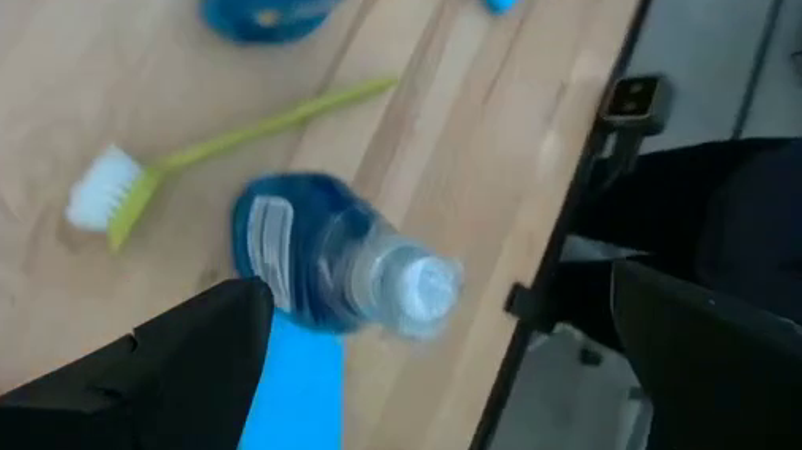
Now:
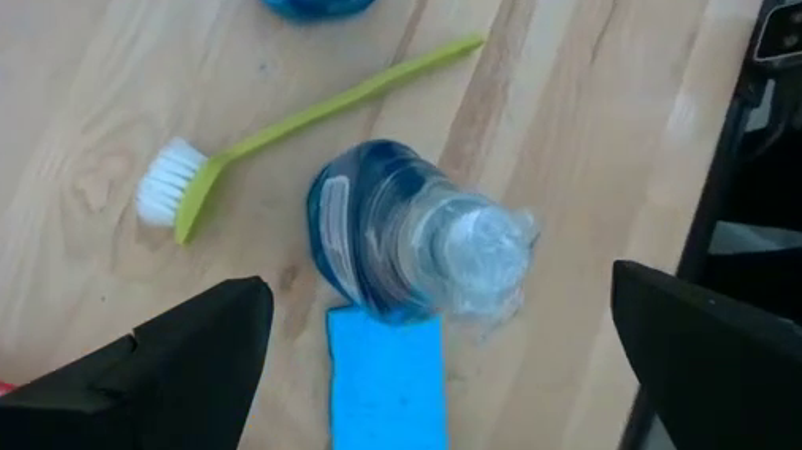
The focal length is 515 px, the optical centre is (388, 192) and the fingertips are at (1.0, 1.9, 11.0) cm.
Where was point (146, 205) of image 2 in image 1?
[79, 211]
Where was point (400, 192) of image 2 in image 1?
[350, 232]
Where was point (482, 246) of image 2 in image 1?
[425, 288]
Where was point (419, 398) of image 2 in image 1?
[323, 395]
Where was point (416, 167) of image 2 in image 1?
[359, 209]
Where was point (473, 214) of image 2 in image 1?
[419, 262]
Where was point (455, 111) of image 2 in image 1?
[370, 138]
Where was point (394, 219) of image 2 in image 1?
[347, 256]
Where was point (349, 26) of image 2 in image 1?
[283, 53]
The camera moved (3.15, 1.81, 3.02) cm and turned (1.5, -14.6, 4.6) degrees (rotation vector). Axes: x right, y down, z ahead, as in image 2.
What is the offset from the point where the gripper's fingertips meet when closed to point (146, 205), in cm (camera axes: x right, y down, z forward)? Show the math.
Match in image 1: (79, 211)
Lens distortion: small
Corrected for the turn = (79, 211) rotated by (-1.5, 14.6, -4.6) degrees = (239, 239)
Disparity in x = 239 - 146 = 93 px
Pixels from centre = 239 - 388 = -149 px
Depth = (focal length * move right - pixels from centre * move ahead) / disparity = (515 * 3.15 - (-149) * 3.02) / 93 = (1622.25 - (-449.98)) / 93 = 2072.23 / 93 = 22.3 cm
Right of the camera = (x - centre x) * depth / focal length = (146 - 388) * 22.3 / 515 = -10.5 cm
Down from the camera = (y - centre y) * depth / focal length = (205 - 192) * 22.3 / 515 = 0.6 cm
Offset = (right, down, depth) - fingertips = (-10.5, 0.6, 22.3) - (1.0, 1.9, 11.0) = (-11.5, -1.3, 11.3) cm
Between the fingers? no
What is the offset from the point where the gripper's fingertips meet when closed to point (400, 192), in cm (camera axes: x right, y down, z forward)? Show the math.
Match in image 1: (350, 232)
Lens distortion: small
Corrected for the turn = (350, 232) rotated by (-1.5, 14.6, -4.6) degrees = (486, 244)
Disparity in x = 486 - 400 = 86 px
Pixels from centre = 486 - 388 = 98 px
Depth = (focal length * move right - pixels from centre * move ahead) / disparity = (515 * 3.15 - 98 * 3.02) / 86 = (1622.25 - 295.96) / 86 = 1326.29 / 86 = 15.4 cm
Right of the camera = (x - centre x) * depth / focal length = (400 - 388) * 15.4 / 515 = 0.4 cm
Down from the camera = (y - centre y) * depth / focal length = (192 - 192) * 15.4 / 515 = 0.0 cm
Offset = (right, down, depth) - fingertips = (0.4, 0.0, 15.4) - (1.0, 1.9, 11.0) = (-0.6, -1.9, 4.4) cm
Between the fingers? no
